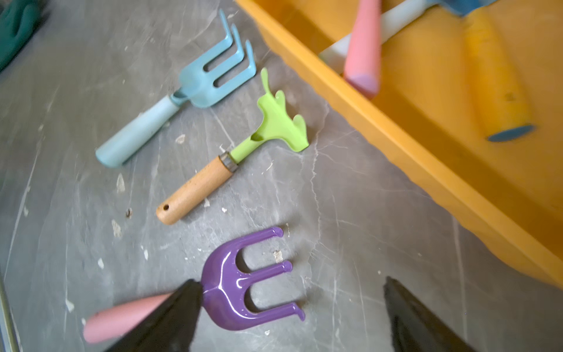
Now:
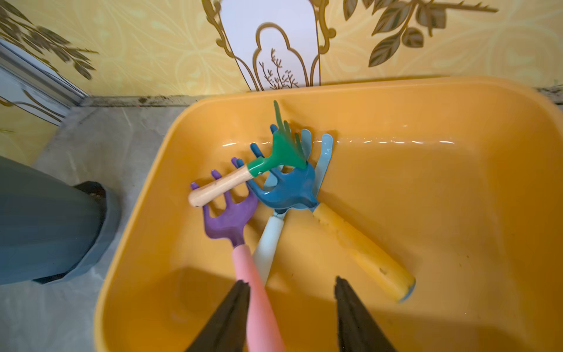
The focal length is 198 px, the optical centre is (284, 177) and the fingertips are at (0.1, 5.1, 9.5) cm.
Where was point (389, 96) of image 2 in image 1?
out of view
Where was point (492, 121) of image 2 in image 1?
out of view
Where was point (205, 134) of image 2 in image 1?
out of view
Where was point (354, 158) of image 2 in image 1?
out of view
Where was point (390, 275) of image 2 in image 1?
[515, 103]
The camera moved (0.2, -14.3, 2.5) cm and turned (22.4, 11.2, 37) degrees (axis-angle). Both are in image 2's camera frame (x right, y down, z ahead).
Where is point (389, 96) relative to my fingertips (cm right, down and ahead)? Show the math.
Same point in image 1: out of view, so can't triangulate
Depth by eye ≈ 19.8 cm
Right of the camera ≈ 10.4 cm
Down from the camera ≈ -7.6 cm
From the fingertips = (right, down, depth) - fingertips = (10.4, -7.6, 19.8) - (0.1, 5.1, 9.5) = (10.3, -12.7, 10.3) cm
Between the fingers? no
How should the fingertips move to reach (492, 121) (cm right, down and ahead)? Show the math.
Same point in image 1: out of view, so can't triangulate
Depth by eye ≈ 19.0 cm
Right of the camera ≈ 20.0 cm
Down from the camera ≈ -5.0 cm
From the fingertips = (right, down, depth) - fingertips = (20.0, -5.0, 19.0) - (0.1, 5.1, 9.5) = (19.9, -10.1, 9.5) cm
Between the fingers? no
